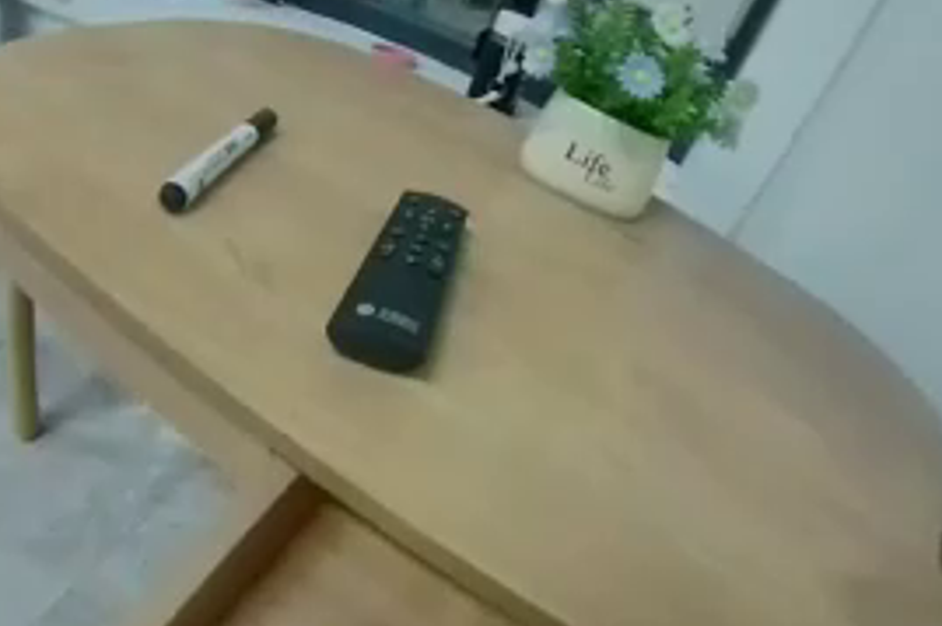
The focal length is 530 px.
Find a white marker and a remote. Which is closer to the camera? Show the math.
White marker: at (194, 176), depth ≈ 25.4 cm
Remote: at (390, 313), depth ≈ 21.9 cm
Depths: 21.9 < 25.4
Closer: remote
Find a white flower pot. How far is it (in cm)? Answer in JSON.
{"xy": [576, 152], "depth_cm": 41.6}
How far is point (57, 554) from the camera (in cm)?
49.0
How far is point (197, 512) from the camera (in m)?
0.59
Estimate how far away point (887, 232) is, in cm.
55.1
